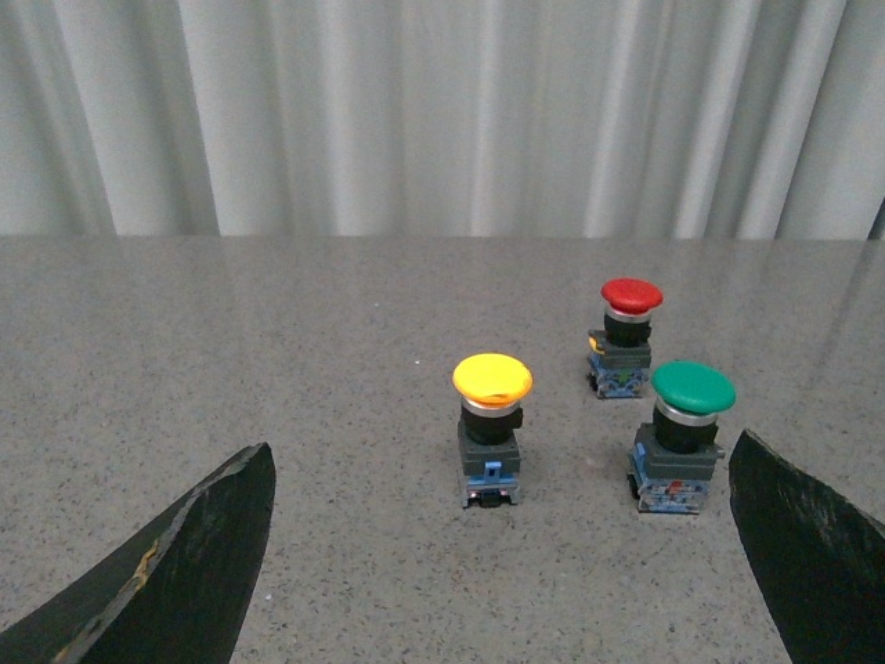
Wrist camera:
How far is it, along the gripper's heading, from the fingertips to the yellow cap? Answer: ~14.6 cm
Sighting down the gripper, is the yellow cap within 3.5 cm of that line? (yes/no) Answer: No
